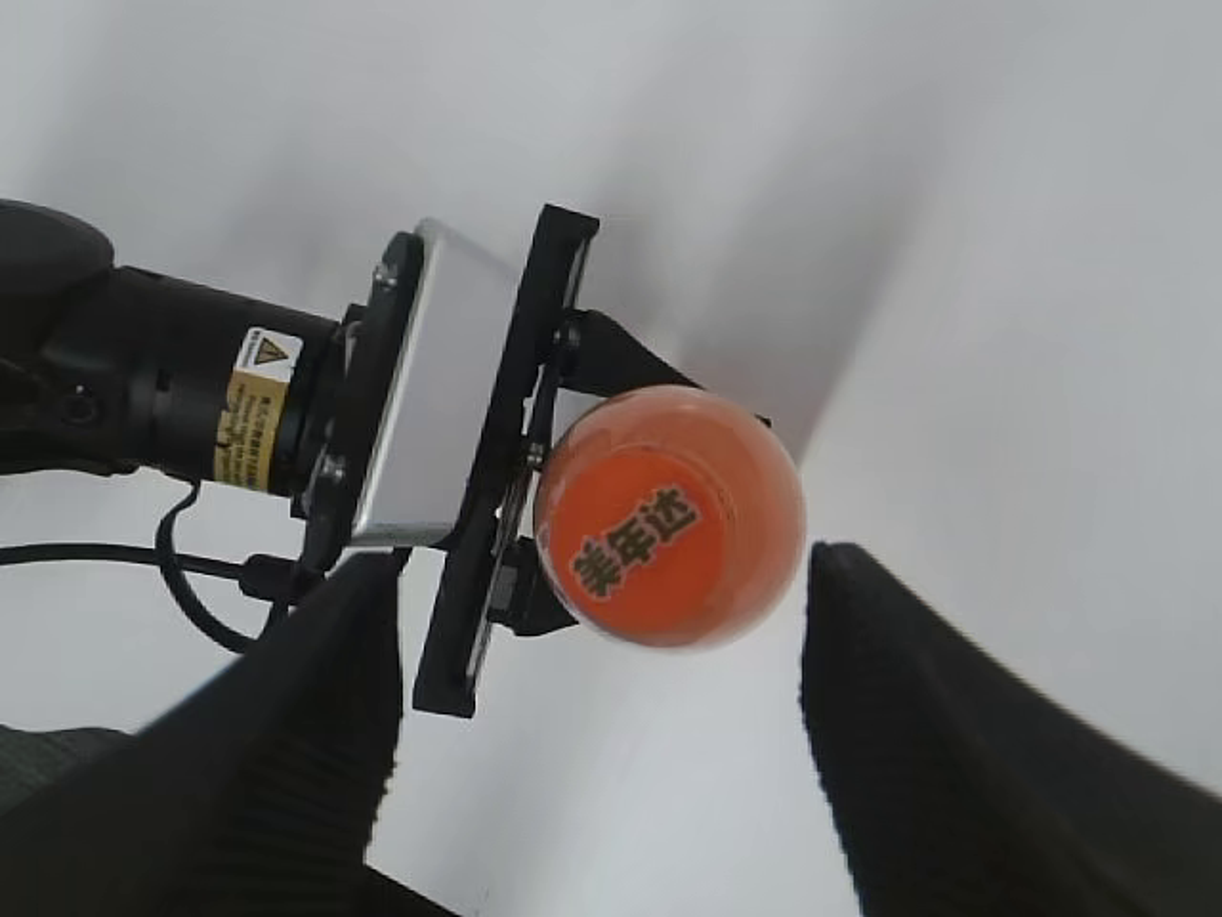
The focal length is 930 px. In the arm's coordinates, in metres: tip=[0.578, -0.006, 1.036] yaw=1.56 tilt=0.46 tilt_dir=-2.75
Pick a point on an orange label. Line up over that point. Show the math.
Orange label: pixel (634, 549)
Spot straight below the gripper: (636, 581)
Gap right in the image: about 0.000 m
Gap up in the image: about 0.005 m
Image right, in the arm's axes = (cos(yaw), sin(yaw)) = (cos(1.56), sin(1.56)) = (0.011, 1.000)
Image up, in the arm's axes = (-sin(yaw), cos(yaw)) = (-1.000, 0.011)
Move = gap right * image right + gap up * image up = 0.000 * (0.011, 1.000) + 0.005 * (-1.000, 0.011) = (-0.005, 0.000) m
New position = tip + move = (0.578, -0.006) + (-0.005, 0.000) = (0.573, -0.006) m
Length of the move = sqrt((-0.005)^2 + 0.000^2) = 0.005 m
Lined up already (within 0.02 m)? 0.005 < 0.02, so yes
